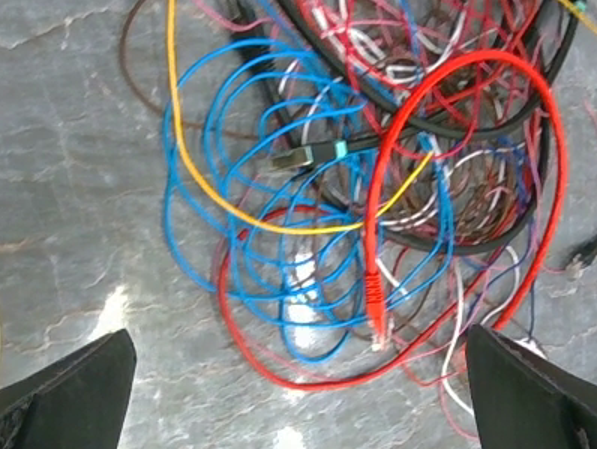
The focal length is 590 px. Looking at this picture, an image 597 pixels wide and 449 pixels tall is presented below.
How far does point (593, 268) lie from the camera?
1.501 feet

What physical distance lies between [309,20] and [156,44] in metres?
0.077

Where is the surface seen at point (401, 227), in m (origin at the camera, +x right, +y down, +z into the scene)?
(0.058, 0.002, 0.331)

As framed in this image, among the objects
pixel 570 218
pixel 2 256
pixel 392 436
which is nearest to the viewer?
pixel 2 256

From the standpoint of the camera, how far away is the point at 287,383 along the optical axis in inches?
11.52

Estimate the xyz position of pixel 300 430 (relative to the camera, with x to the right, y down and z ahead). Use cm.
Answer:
(0.1, 10.7, 30.0)

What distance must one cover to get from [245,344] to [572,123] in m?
0.310

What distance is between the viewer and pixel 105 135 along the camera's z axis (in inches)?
9.77

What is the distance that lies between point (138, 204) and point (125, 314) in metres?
0.047

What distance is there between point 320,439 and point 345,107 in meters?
0.172

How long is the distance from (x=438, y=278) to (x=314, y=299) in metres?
0.093

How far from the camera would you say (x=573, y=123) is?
441 millimetres

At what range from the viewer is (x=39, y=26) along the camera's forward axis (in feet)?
0.771

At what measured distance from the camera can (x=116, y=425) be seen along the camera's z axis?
0.133m

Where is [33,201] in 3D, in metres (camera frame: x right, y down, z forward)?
(-0.104, -0.009, 0.232)

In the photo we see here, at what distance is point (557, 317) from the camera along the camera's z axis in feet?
1.409

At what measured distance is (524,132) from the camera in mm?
386

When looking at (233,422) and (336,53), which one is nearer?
(233,422)

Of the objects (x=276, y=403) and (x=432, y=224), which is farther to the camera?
(x=432, y=224)

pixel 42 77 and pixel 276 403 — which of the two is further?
pixel 276 403

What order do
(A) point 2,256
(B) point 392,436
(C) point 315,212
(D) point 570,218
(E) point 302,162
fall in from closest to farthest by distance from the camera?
(A) point 2,256
(E) point 302,162
(C) point 315,212
(B) point 392,436
(D) point 570,218

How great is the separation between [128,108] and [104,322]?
0.091 m

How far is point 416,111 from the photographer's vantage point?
318 millimetres
